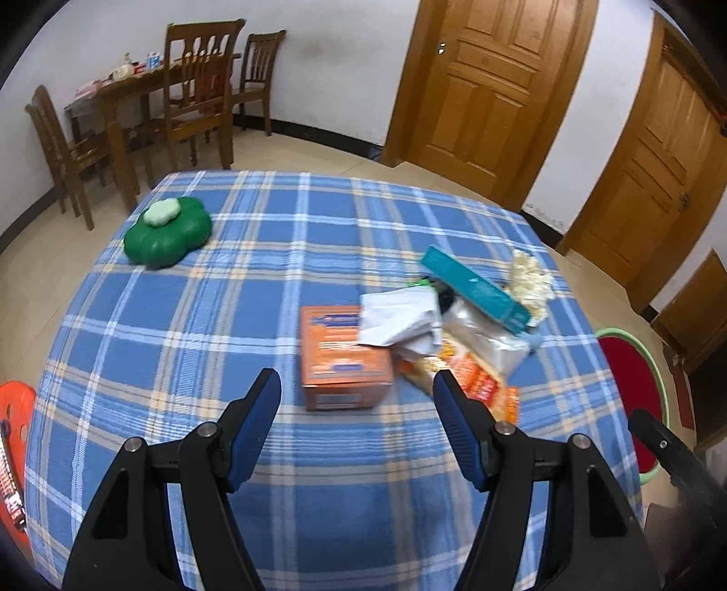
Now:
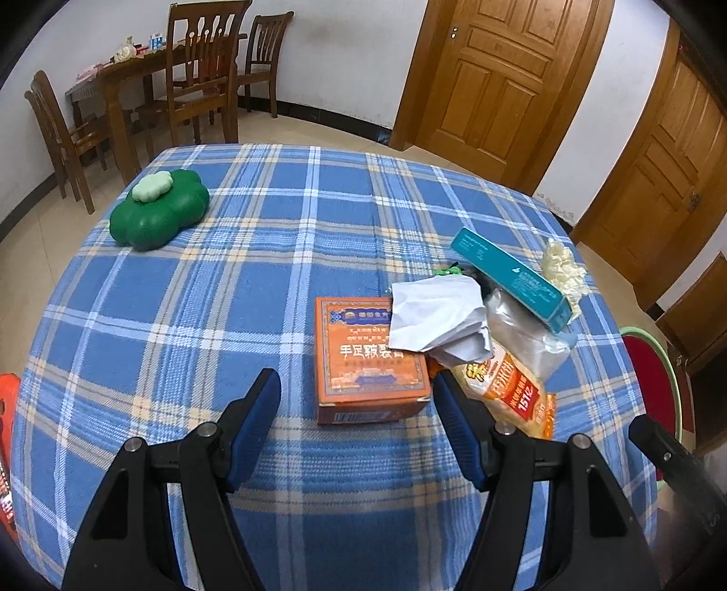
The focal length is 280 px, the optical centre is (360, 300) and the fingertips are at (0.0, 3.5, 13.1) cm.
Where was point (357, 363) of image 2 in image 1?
[333, 355]
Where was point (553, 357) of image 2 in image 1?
[513, 354]
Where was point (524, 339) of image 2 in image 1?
[483, 339]
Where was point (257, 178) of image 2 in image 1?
[253, 205]
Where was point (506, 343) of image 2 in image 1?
[469, 343]
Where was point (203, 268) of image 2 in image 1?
[209, 285]
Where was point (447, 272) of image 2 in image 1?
[417, 284]
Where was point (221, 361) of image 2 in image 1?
[226, 361]
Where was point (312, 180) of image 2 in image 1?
[302, 205]
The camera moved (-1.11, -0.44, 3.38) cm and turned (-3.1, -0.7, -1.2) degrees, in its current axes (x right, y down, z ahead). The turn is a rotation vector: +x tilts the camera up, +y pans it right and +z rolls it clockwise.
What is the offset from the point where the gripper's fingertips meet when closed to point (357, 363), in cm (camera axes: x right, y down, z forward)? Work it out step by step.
Same point in image 1: (333, 355)
Lens distortion: small
Corrected for the turn = (333, 355) rotated by (3.1, 0.7, 1.2) degrees = (336, 339)
Disparity in y = 339 − 363 = -24 px
Pixels from centre = 339 − 300 = 39 px
Depth = (focal length × move down − pixels from centre × move ahead) ÷ disparity = (280 × (-0.44) − 39 × 3.38) ÷ (-24) = (-123.2 − 131.82) ÷ (-24) = -255.02 ÷ (-24) = 10.6 cm
Right of the camera = (x − centre x) × depth ÷ focal length = (357 − 360) × 10.6 ÷ 280 = -0.1 cm
Down from the camera = (y − centre y) × depth ÷ focal length = (363 − 300) × 10.6 ÷ 280 = 2.4 cm
From the fingertips = (right, down, depth) − fingertips = (-0.1, 2.4, 10.6) − (0.0, 3.5, 13.1) = (-0.1, -1.1, -2.5) cm
Would closing now pinch that exact spot? maybe
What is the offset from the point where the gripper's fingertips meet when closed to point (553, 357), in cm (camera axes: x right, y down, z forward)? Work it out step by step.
Same point in image 1: (513, 354)
Lens distortion: too large to triangulate
Depth ≈ 14.3 cm
Right of the camera ≈ 12.2 cm
Down from the camera ≈ 3.5 cm
From the fingertips = (right, down, depth) − fingertips = (12.2, 3.5, 14.3) − (0.0, 3.5, 13.1) = (12.2, 0.0, 1.2) cm
Would closing now pinch that exact spot? no
